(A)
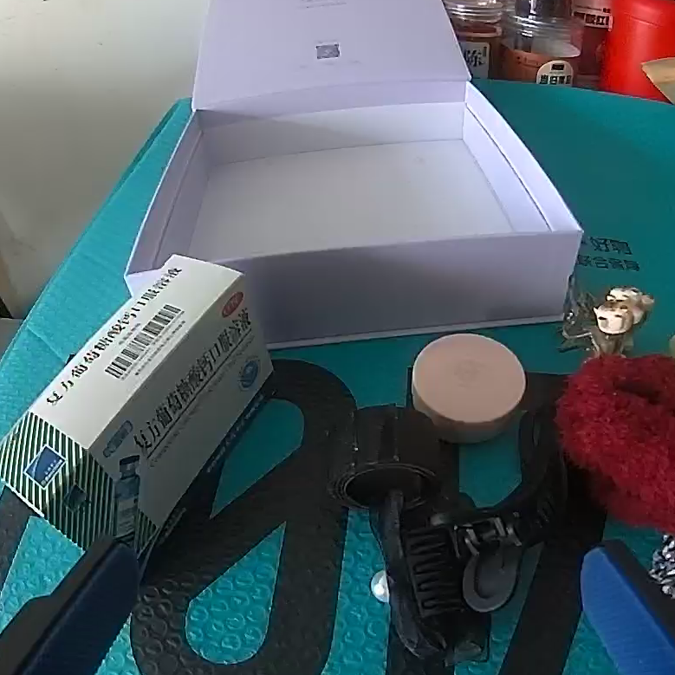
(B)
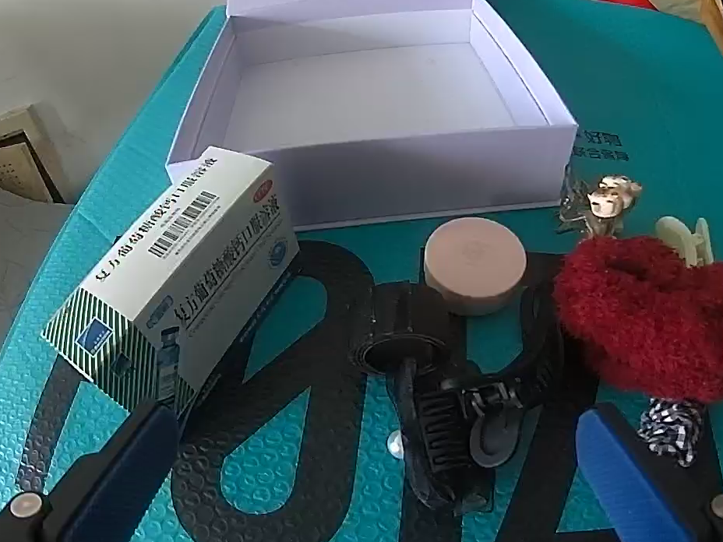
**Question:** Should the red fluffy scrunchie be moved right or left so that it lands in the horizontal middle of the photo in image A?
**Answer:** Left.

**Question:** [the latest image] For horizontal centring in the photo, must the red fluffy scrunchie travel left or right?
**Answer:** Left.

